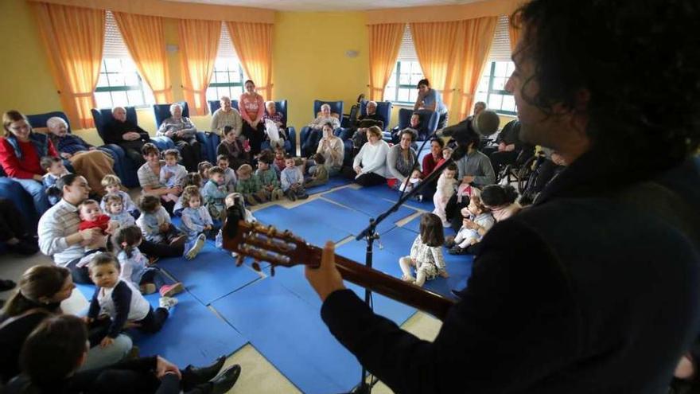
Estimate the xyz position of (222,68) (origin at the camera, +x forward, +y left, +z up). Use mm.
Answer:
(7973, 2856, 2864)

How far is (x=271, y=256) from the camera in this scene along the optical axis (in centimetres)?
101

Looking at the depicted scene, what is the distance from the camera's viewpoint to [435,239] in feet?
9.89

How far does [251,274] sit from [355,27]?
22.9 feet

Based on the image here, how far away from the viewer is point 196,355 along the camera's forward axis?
92.6 inches

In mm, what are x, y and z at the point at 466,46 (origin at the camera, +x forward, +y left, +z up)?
(7371, -2410, 3109)

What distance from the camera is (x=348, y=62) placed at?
8633 mm

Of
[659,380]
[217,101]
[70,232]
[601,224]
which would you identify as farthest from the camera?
[217,101]

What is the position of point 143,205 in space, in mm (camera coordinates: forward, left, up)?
(3562, 2063, -87)

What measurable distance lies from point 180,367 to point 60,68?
5.98 m

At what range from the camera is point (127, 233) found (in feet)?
9.35

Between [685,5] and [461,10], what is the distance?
7.70 m

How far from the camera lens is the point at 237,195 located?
3.94 meters

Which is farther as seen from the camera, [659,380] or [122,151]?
[122,151]

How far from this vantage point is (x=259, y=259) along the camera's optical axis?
1.00m

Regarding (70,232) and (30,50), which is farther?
(30,50)

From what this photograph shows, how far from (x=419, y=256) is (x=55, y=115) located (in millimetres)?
5669

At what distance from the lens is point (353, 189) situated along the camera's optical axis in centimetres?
552

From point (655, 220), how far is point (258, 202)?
15.6 ft

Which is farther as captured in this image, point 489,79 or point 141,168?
point 489,79

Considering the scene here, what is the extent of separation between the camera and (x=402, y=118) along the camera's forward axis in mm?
7453

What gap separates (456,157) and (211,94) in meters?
7.76

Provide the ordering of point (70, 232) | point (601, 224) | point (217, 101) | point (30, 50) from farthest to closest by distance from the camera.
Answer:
1. point (217, 101)
2. point (30, 50)
3. point (70, 232)
4. point (601, 224)
